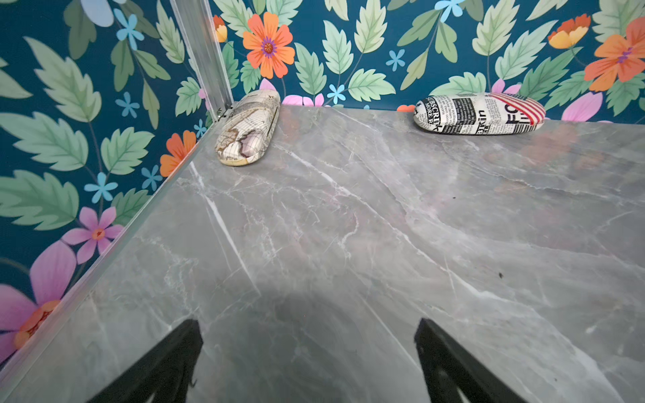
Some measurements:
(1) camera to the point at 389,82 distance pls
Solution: Approximately 35.8cm.
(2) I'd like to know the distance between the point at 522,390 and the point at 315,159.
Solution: Approximately 26.0cm.
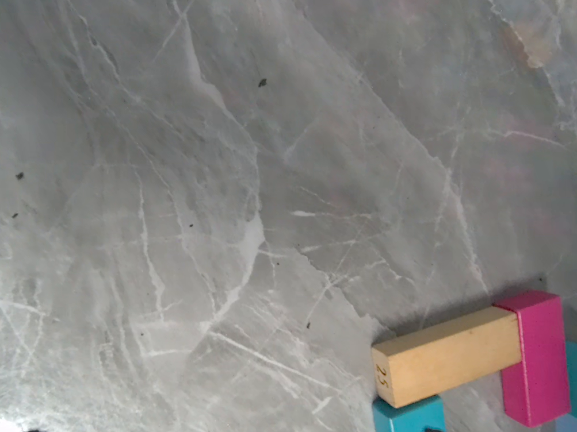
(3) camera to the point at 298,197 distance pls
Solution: Approximately 17.8cm.
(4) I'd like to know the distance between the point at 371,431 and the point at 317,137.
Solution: Approximately 13.9cm.
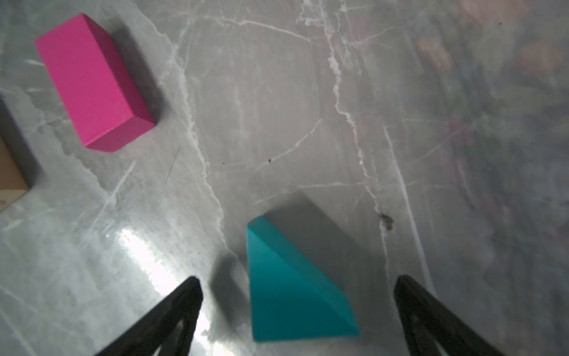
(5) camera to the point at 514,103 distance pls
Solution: Approximately 11.3cm.
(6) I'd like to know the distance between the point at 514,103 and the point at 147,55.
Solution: Approximately 21.3cm.
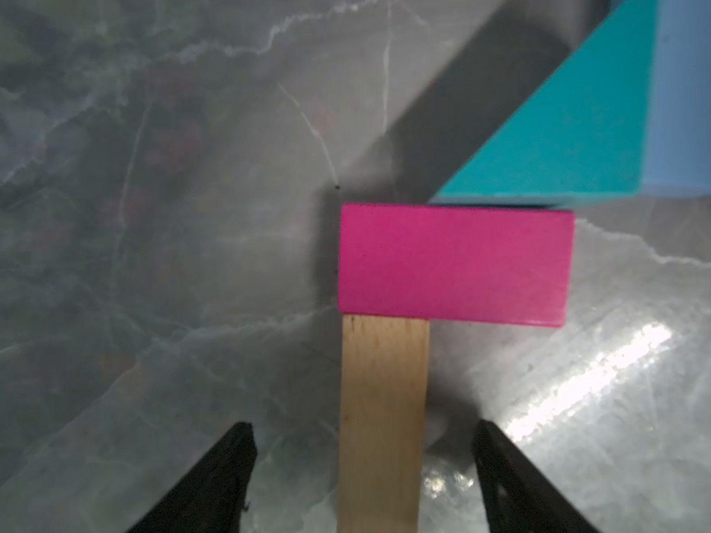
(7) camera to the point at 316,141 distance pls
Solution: Approximately 9.6cm.
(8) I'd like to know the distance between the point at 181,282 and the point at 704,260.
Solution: Approximately 16.3cm.
